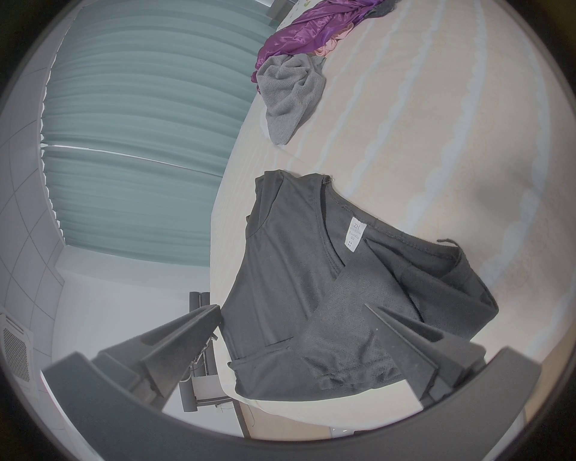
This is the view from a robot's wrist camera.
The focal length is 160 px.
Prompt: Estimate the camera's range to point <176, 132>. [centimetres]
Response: Around 105.0 centimetres.

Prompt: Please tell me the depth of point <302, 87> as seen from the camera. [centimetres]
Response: Its depth is about 22.2 centimetres.

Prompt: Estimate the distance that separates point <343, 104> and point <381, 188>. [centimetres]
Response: About 16.1 centimetres.

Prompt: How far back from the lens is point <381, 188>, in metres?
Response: Point <381, 188> sits about 0.138 metres away.

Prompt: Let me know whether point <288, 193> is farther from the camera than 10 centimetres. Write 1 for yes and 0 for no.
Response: 1

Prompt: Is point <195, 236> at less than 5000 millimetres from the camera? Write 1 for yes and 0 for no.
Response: 1

